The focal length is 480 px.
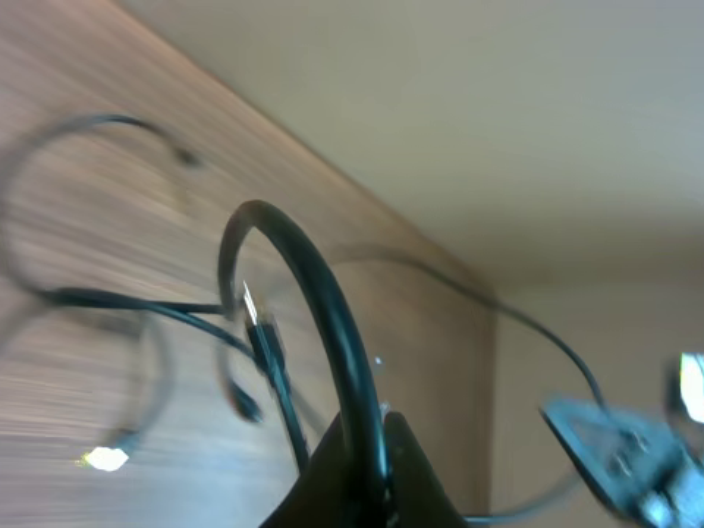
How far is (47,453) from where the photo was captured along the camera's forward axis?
371 millimetres

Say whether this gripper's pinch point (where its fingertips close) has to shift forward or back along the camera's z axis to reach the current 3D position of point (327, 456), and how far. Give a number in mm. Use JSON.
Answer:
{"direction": "back", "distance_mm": 23}

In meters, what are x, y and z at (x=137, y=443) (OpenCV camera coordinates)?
(-0.187, 0.157, 0.421)

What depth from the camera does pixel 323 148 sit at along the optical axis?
63.6 centimetres

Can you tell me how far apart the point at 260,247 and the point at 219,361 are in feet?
0.45

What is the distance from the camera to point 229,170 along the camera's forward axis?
536 millimetres

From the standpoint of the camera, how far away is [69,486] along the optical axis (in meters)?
0.38

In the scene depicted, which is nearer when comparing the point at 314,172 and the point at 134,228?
the point at 134,228

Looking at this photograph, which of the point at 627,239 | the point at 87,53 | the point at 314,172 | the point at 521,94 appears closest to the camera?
the point at 87,53

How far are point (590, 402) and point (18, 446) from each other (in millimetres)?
867

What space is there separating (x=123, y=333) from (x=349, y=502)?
41.1 cm

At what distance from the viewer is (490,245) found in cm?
82.5

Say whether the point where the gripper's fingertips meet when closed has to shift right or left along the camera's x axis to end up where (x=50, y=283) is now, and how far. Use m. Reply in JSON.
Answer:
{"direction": "left", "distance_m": 0.243}

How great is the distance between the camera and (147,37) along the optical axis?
47.9cm

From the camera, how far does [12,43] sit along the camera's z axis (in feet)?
1.28

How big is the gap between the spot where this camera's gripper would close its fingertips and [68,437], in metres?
0.38

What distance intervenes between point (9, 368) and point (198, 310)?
0.16 meters

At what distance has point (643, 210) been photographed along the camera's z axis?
65.4 cm

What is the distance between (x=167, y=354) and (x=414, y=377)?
16.72 inches

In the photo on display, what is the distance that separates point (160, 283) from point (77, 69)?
0.20m

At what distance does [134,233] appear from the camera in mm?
445

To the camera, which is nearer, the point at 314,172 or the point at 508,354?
the point at 314,172

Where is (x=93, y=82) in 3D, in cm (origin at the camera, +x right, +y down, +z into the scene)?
(-23.0, -16.2, 43.3)

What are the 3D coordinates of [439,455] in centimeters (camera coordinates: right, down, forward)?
(14.7, 32.1, 78.8)

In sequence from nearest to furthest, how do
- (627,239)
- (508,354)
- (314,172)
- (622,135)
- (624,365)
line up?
(622,135), (314,172), (627,239), (624,365), (508,354)

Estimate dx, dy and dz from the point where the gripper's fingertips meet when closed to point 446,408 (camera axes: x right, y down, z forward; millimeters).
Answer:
(163, 220, 733)

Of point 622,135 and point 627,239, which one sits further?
point 627,239
